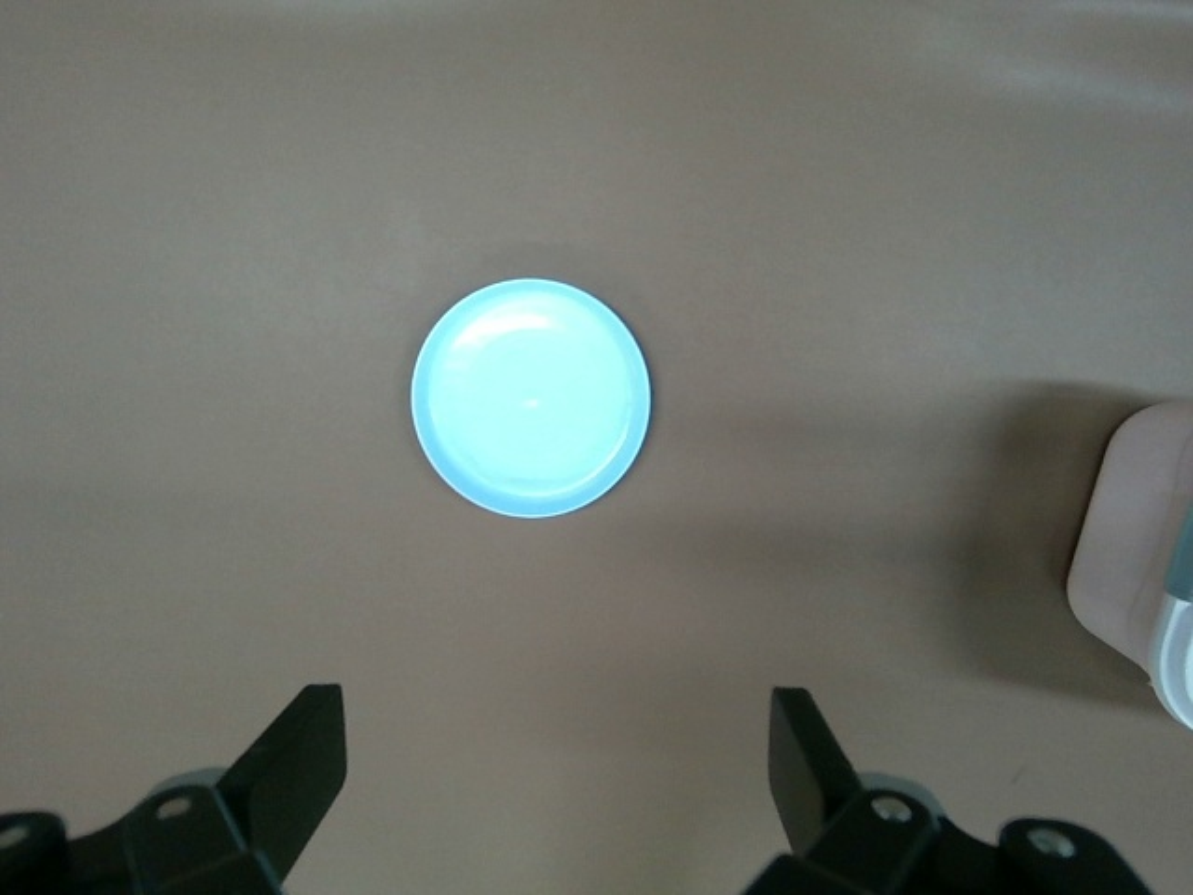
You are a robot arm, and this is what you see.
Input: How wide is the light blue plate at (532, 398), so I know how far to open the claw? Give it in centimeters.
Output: ~18.7 centimeters
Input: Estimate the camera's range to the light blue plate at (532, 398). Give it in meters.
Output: ~0.573 meters
